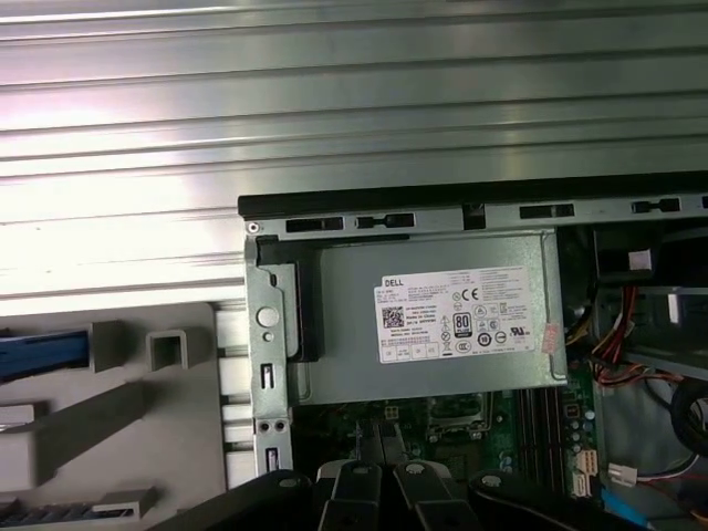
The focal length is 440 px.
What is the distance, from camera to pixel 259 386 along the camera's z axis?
19.8 cm

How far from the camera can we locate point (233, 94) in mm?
379

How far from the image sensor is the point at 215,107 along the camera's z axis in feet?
1.241

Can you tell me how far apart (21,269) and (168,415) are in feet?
0.582

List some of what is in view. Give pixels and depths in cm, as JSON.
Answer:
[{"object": "single straight blue plastic rail", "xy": [39, 350], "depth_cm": 27.7}]

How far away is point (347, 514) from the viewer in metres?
0.088

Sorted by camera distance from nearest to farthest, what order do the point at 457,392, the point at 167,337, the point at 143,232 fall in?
the point at 457,392, the point at 167,337, the point at 143,232

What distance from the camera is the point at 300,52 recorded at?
38.2 cm

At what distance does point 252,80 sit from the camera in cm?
38.0

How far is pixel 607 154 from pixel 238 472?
1.391ft

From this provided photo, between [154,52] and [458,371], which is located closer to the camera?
[458,371]

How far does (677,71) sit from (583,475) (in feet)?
1.193

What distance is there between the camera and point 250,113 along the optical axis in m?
0.379

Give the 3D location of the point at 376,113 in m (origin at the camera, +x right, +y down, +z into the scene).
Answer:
(0.020, -0.138, 0.382)

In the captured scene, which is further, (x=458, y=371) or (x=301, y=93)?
(x=301, y=93)

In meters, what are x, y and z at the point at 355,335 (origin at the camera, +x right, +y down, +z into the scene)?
(0.001, 0.032, 0.215)

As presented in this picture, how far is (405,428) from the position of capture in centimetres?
35.2

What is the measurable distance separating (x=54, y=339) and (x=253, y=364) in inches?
7.33
